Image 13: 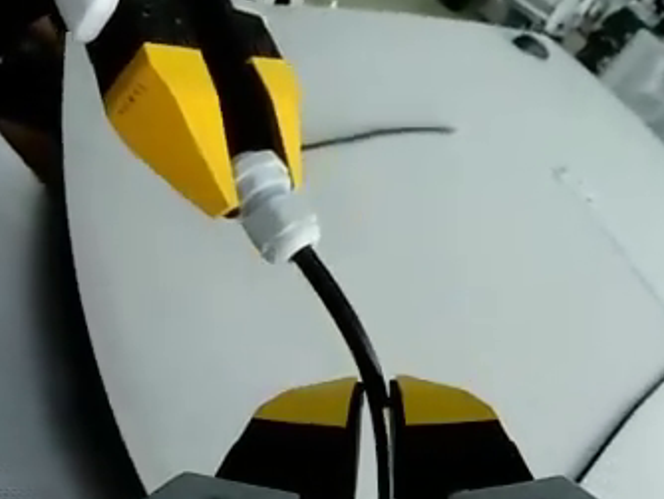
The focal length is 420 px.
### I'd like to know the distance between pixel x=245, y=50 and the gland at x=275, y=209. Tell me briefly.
Around 54 mm.

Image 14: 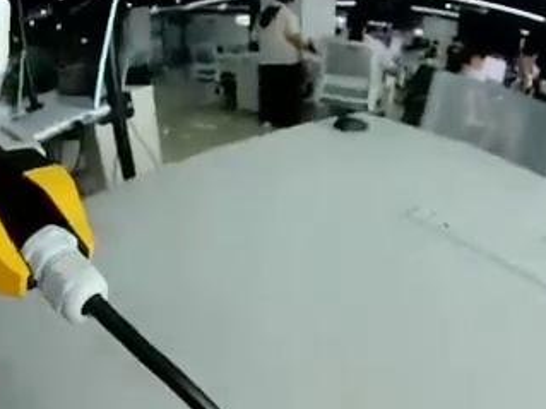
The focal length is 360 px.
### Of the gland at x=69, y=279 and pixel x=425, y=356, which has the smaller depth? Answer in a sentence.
The gland at x=69, y=279 is in front.

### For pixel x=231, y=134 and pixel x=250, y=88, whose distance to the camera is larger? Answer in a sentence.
Pixel x=250, y=88 lies farther out.

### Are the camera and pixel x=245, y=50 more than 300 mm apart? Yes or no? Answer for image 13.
no

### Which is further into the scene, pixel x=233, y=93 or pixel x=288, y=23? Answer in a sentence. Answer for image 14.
That would be pixel x=233, y=93.

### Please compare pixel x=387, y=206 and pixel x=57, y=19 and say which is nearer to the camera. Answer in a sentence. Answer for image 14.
Pixel x=387, y=206 is nearer.

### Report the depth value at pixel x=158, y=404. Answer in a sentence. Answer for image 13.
I'd say 240 mm.

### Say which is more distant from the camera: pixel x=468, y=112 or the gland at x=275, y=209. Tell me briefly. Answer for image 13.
Farther: pixel x=468, y=112

